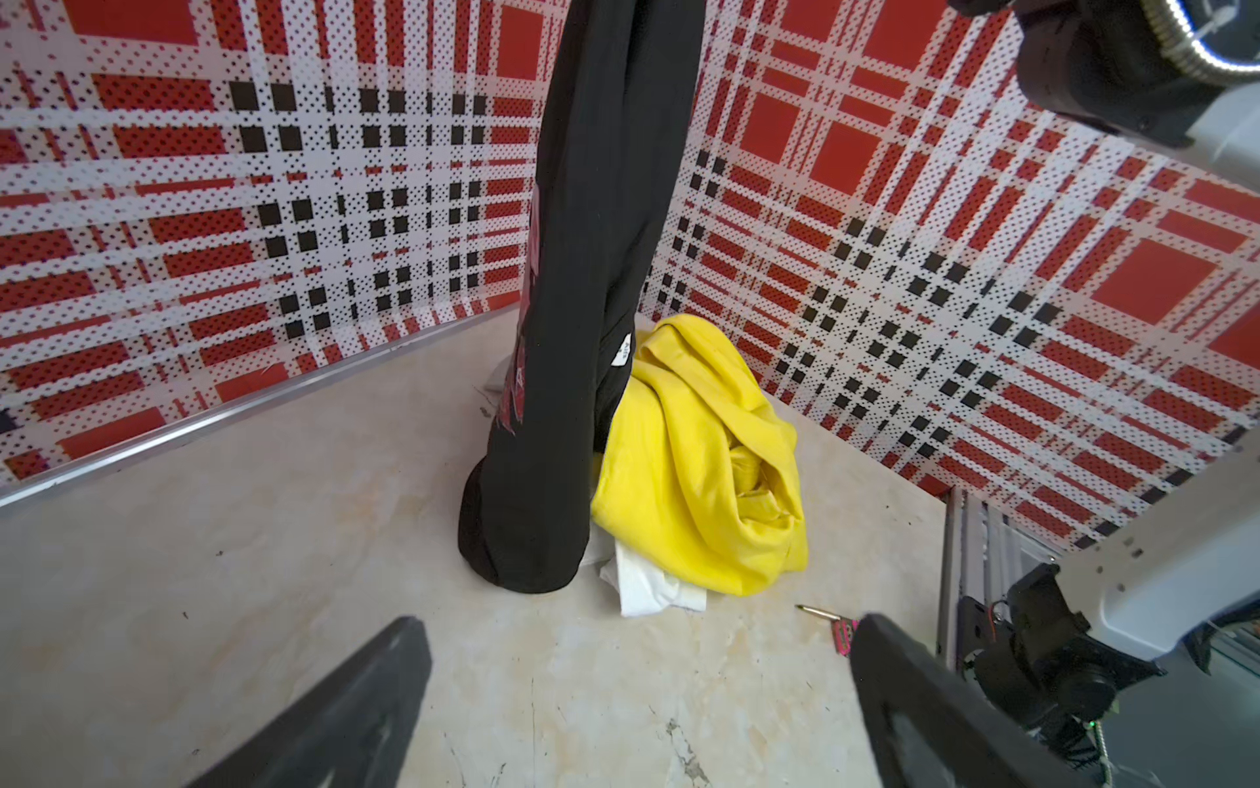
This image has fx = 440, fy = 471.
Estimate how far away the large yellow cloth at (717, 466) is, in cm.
44.0
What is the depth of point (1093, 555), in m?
0.350
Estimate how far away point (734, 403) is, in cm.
46.3
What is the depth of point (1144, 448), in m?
0.560
